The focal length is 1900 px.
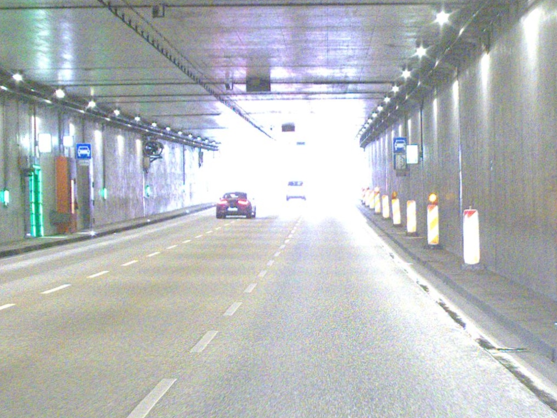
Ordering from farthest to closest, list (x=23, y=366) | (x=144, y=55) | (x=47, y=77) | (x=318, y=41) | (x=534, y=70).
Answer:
(x=47, y=77), (x=144, y=55), (x=318, y=41), (x=534, y=70), (x=23, y=366)

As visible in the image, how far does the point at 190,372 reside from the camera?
1679 cm

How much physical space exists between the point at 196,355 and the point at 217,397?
419 cm

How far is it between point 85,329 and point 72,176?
1757 inches

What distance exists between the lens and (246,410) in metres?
13.7

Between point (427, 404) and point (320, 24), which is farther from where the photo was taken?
point (320, 24)

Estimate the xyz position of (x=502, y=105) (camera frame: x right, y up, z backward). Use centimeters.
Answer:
(433, 198, -3667)

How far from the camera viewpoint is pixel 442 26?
4058 cm

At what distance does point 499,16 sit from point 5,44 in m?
16.1

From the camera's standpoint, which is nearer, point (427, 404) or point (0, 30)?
point (427, 404)

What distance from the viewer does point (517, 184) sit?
111ft

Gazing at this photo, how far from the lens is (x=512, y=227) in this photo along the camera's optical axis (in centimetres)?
3488

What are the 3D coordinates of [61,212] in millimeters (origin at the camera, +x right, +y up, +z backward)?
(-7197, -121, -63243)

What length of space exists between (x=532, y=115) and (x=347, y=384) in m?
16.0

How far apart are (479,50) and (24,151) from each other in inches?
769

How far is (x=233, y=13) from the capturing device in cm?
3781

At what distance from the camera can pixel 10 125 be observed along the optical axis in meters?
54.1

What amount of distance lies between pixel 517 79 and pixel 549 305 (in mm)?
9748

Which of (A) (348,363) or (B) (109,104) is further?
(B) (109,104)

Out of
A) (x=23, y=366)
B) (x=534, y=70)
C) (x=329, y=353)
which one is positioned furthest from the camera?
(x=534, y=70)

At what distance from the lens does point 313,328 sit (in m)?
22.3

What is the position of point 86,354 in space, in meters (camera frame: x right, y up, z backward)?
(-1.88, -1.42, -18.69)

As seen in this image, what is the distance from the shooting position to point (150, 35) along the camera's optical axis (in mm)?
42950
